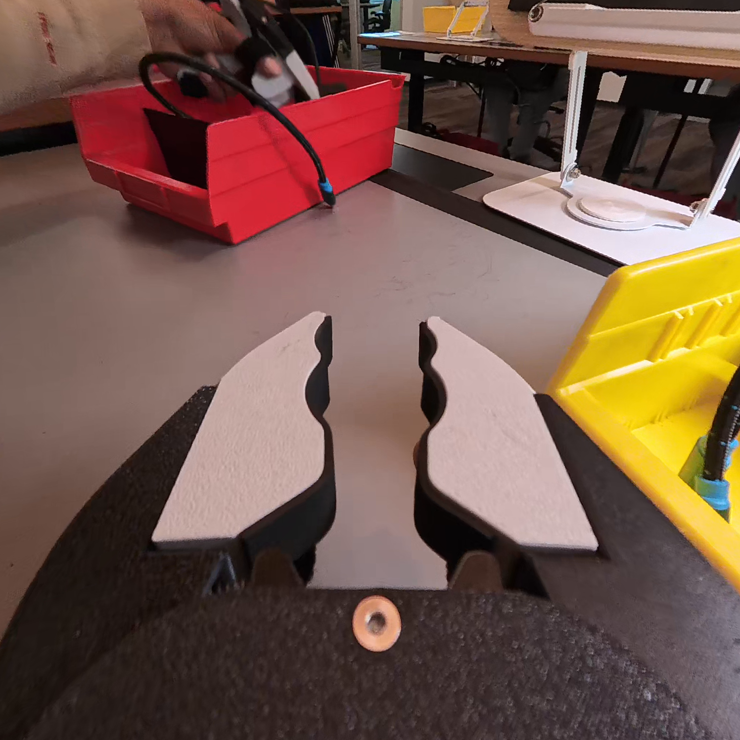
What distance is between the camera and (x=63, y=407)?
0.767 feet

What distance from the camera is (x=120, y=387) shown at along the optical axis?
0.244 meters

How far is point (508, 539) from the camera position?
2.55 inches

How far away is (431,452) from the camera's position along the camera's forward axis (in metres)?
0.079

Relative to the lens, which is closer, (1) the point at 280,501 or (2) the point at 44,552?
(1) the point at 280,501

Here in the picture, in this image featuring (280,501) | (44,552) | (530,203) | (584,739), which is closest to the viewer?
(584,739)

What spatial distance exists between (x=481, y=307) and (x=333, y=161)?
24.7 cm

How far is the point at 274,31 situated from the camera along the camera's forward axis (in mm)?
379

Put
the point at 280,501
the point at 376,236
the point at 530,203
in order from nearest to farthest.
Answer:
1. the point at 280,501
2. the point at 376,236
3. the point at 530,203

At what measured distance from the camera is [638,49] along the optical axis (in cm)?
28.0

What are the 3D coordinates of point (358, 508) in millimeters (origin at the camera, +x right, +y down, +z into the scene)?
(-5, 63, 188)

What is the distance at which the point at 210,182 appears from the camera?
1.015ft

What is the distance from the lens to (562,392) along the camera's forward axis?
0.162 meters

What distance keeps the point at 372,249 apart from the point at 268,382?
287mm

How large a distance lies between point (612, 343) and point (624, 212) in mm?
312

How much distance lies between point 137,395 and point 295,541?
20.7 cm

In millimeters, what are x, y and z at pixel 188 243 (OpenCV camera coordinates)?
(-171, -121, 373)

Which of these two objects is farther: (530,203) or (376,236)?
(530,203)

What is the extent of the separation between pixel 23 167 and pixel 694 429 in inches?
30.51

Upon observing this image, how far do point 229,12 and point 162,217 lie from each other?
0.219m

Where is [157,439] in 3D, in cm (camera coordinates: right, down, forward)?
(-4.2, 1.3, 8.1)

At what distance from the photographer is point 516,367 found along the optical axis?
0.815ft

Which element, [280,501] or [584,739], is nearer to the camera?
[584,739]
